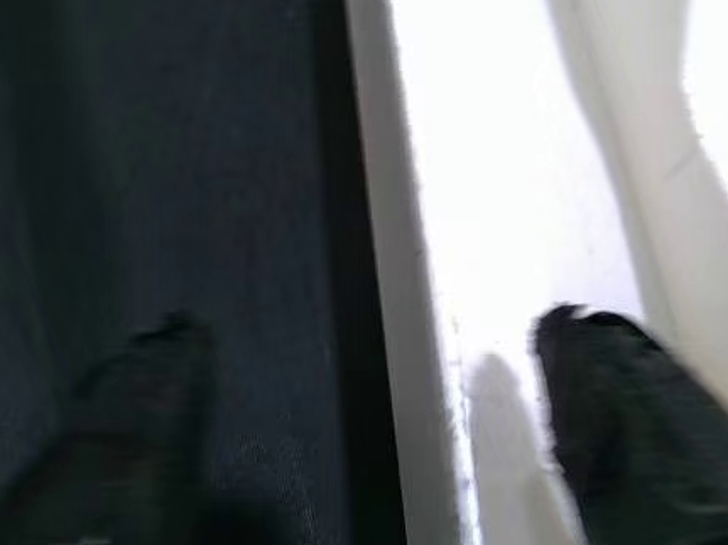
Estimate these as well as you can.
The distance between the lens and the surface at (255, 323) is 14.6 cm.
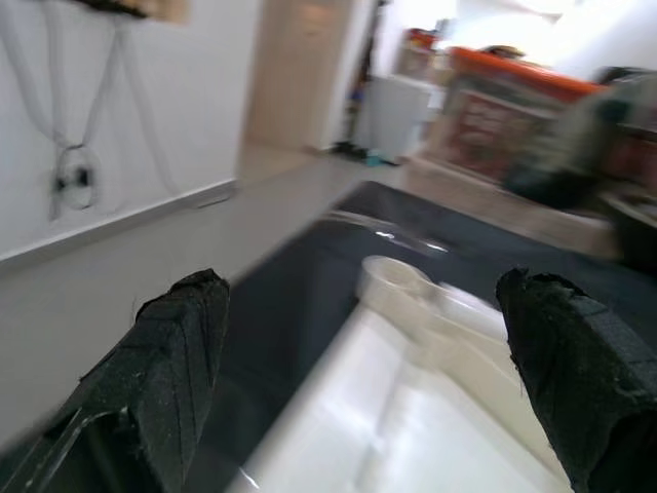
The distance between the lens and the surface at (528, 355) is 8.8 cm.
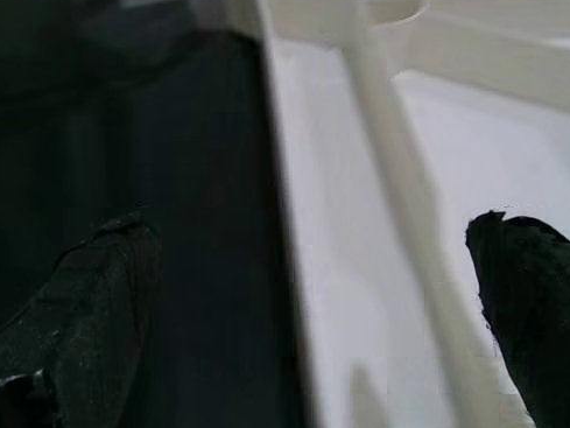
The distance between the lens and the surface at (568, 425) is 7.2 cm.
